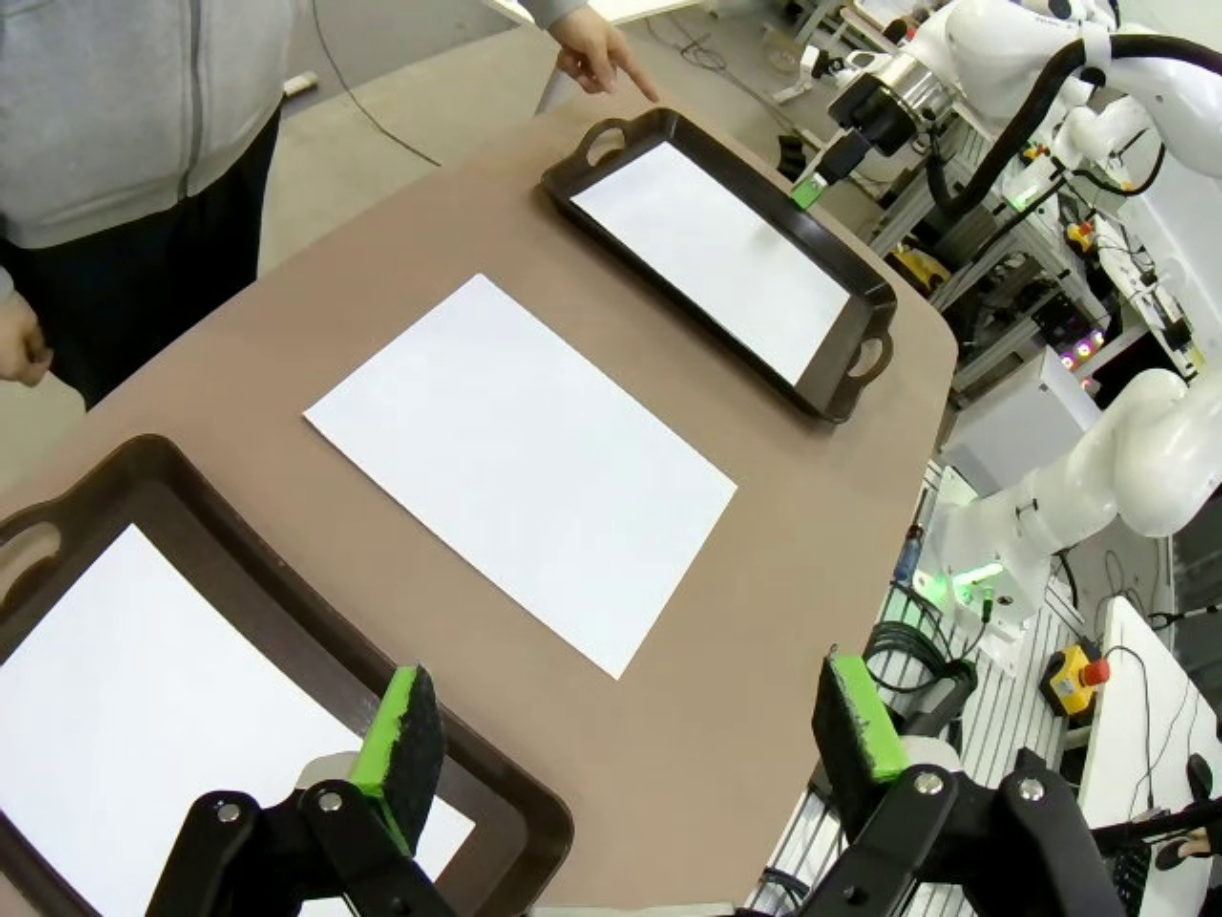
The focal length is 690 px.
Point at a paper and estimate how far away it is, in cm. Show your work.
Location: (482, 421)
Endpoints: (388, 345), (677, 585)
Apparent size = sqrt((677 - 388)**2 + (585 - 345)**2) = 376 px
Real size ~ 29.6 cm
Depth = focal length * real size / apparent size = 690 * 29.6 / 376 = 54.3 cm
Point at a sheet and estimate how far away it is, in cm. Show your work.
Location: (659, 205)
Endpoints: (619, 169), (822, 340)
Apparent size = sqrt((822 - 619)**2 + (340 - 169)**2) = 265 px
Real size ~ 29.7 cm
Depth = focal length * real size / apparent size = 690 * 29.7 / 265 = 77.3 cm
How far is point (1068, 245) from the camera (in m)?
1.901
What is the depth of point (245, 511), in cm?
42.2
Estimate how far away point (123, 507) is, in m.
0.381
